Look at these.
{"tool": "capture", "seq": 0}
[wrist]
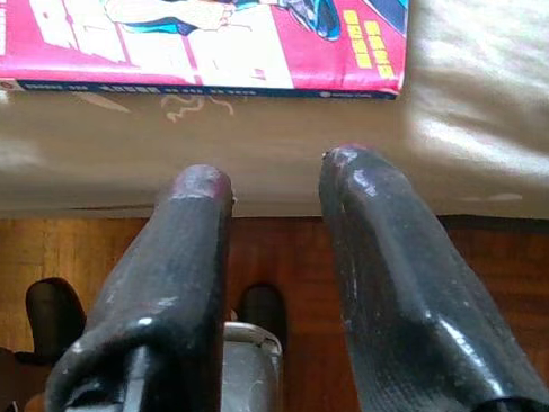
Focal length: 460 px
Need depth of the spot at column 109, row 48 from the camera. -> ~238 millimetres.
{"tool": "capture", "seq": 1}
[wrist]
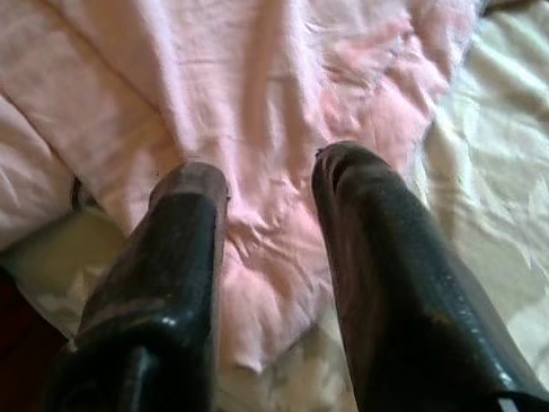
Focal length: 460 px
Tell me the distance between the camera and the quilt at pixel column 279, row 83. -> ~250 millimetres.
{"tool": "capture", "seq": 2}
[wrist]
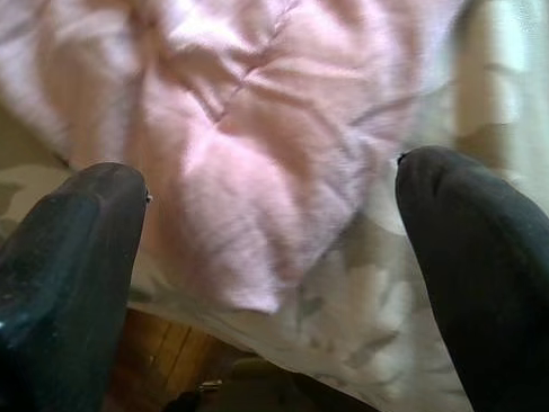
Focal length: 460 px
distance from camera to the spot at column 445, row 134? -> ~129 millimetres.
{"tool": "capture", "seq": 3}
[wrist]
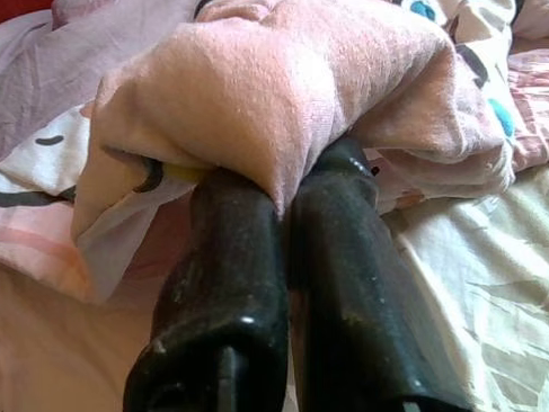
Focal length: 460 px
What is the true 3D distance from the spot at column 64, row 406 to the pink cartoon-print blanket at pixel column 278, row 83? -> ~285 millimetres.
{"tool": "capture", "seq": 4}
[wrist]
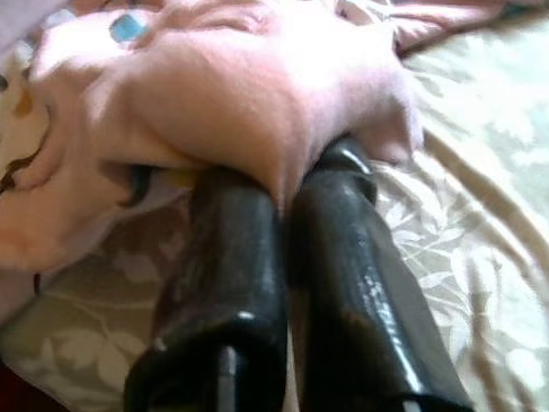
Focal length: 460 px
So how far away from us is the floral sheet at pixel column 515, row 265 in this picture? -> ~361 millimetres.
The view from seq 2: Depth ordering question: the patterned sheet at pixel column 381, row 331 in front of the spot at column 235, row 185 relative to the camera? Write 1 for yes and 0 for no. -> 0
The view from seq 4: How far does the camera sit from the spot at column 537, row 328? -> ~331 millimetres.
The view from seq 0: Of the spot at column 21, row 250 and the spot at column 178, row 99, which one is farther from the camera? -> The spot at column 21, row 250.
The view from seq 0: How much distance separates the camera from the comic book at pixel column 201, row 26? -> ~235 millimetres.
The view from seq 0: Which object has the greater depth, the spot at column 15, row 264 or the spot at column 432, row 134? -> The spot at column 15, row 264.
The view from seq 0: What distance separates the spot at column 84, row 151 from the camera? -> ~266 millimetres.
